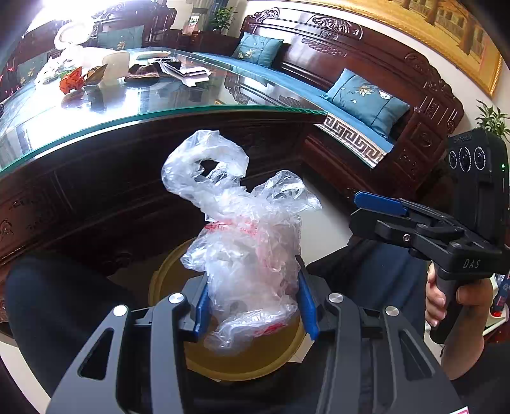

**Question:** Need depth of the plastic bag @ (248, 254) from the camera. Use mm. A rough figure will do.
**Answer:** 91 millimeters

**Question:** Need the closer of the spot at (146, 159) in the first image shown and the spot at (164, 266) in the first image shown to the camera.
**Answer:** the spot at (146, 159) in the first image shown

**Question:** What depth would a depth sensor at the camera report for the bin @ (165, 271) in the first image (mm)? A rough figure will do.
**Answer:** 304 millimeters

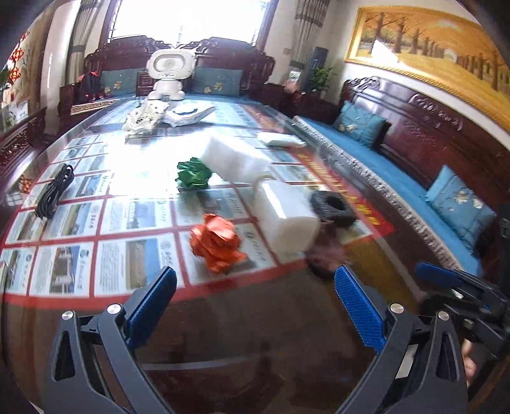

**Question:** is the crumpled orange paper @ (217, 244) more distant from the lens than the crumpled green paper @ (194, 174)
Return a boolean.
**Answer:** false

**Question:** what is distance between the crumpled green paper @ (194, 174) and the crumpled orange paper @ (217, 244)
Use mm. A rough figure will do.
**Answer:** 132 millimeters

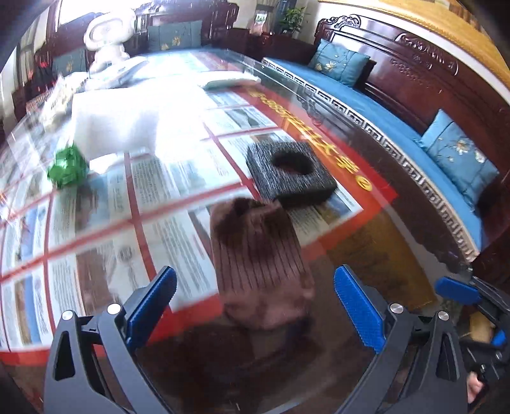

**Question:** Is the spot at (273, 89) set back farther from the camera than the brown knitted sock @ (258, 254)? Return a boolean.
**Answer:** true

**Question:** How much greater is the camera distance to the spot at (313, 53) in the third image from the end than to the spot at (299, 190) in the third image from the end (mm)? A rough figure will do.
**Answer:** 991 millimeters

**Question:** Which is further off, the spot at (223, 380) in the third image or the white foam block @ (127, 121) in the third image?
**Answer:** the white foam block @ (127, 121) in the third image

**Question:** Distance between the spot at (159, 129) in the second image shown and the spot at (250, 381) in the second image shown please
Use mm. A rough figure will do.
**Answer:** 580 millimeters

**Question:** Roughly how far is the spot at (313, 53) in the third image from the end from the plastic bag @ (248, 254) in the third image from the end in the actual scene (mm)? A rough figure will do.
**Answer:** 1692 millimeters

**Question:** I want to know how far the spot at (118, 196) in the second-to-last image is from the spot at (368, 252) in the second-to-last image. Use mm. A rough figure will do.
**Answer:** 393 millimeters

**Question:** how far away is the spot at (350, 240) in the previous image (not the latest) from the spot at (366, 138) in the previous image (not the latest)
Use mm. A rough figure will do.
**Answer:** 1468 millimeters

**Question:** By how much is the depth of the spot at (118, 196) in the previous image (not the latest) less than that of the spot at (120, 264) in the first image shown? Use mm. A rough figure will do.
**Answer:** 37 millimeters

